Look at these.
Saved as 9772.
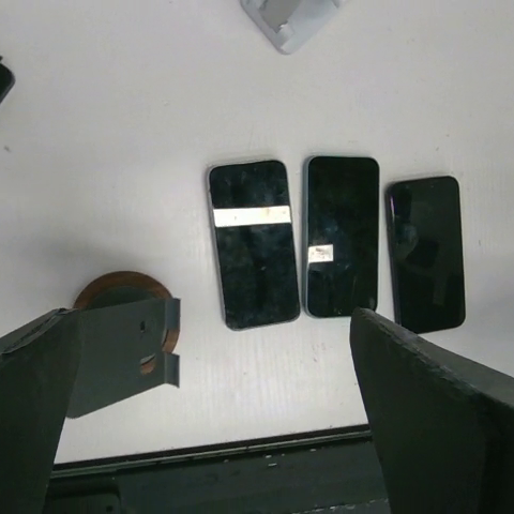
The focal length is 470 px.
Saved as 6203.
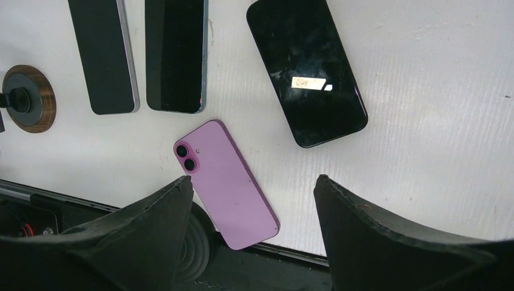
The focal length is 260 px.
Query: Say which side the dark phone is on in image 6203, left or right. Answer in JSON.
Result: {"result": "left"}
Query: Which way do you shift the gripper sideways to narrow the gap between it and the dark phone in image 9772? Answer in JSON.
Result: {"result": "right"}
